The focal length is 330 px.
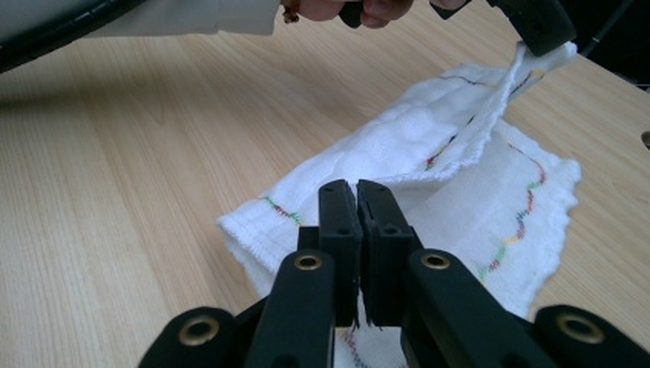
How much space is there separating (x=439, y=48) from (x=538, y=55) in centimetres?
16.7

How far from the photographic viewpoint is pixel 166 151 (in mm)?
232

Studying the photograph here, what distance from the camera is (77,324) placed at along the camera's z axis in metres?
0.160

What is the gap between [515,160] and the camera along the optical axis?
0.898 feet

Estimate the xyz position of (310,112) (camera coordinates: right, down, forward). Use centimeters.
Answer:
(-1.2, -5.9, 27.7)

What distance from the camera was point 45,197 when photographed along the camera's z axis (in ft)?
0.650

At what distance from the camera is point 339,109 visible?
0.933 feet

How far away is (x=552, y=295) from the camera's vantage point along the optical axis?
0.204 meters

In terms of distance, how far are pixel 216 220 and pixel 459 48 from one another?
0.334 metres

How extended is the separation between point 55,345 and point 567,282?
28.6cm

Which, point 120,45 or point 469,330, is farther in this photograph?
point 120,45

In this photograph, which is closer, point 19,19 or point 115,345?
point 115,345

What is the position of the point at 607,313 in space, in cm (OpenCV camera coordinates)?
(17.2, 7.9, 20.1)

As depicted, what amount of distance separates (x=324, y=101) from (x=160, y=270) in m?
0.183

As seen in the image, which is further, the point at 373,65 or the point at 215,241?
the point at 373,65

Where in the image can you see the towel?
[428,131]

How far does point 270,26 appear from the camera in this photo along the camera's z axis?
23.2 cm

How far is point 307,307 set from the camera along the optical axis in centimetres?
5.6
